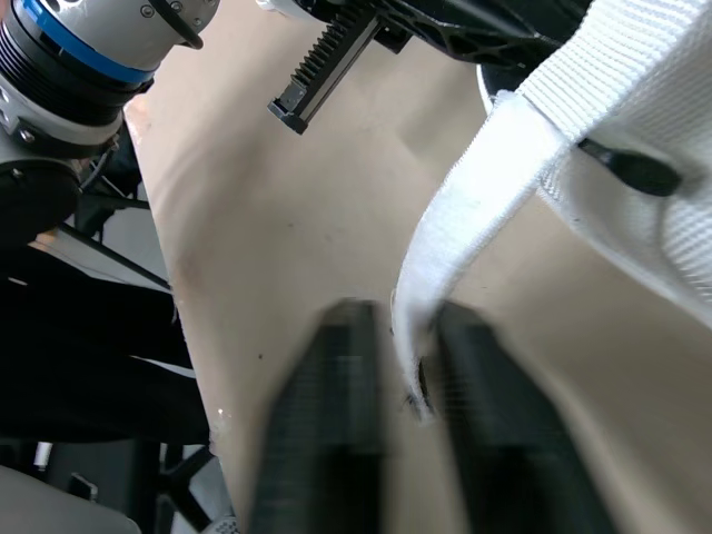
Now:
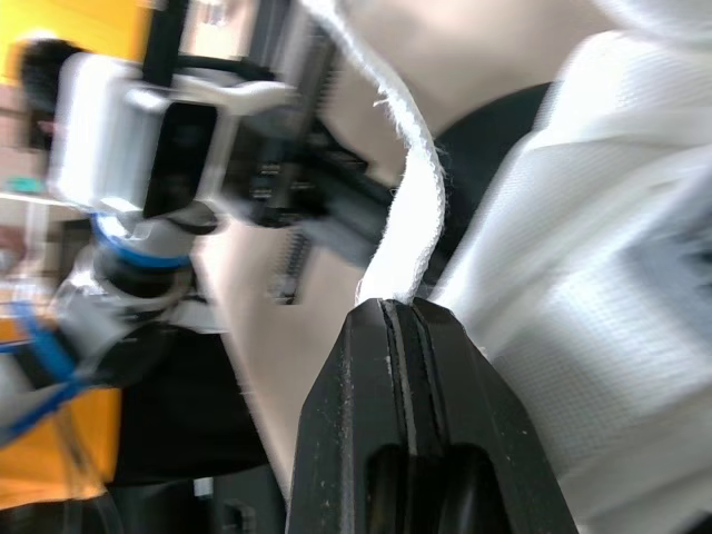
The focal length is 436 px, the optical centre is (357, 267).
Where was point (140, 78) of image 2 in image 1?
out of view
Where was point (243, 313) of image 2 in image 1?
[188, 209]
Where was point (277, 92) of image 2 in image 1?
out of view
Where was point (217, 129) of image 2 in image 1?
out of view
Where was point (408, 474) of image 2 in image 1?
on the gripper
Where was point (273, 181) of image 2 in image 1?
out of view
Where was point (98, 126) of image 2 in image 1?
out of view
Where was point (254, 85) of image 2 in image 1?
out of view
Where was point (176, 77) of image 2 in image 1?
out of view
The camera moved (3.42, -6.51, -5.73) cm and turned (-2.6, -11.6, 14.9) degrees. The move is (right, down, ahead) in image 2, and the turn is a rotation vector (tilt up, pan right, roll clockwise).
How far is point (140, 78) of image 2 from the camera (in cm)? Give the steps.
In image 1: out of view, so can't triangulate
Depth by eye ≈ 13.4 cm
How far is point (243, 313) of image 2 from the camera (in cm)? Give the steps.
In image 1: (188, 209)
Lens distortion: small
With the camera's turn undone = (188, 209) rotated by (2.6, 11.6, -14.9) degrees = (271, 225)
Shift in y = 225 − 313 = -88 px
Pixels from centre = 225 − 267 = -42 px
Depth = (focal length × move down − pixels from centre × move ahead) ÷ shift = (436 × (-6.51) − (-42) × (-5.73)) ÷ (-88) = (-2838.36 − 240.66) ÷ (-88) = -3079.02 ÷ (-88) = 35.0 cm
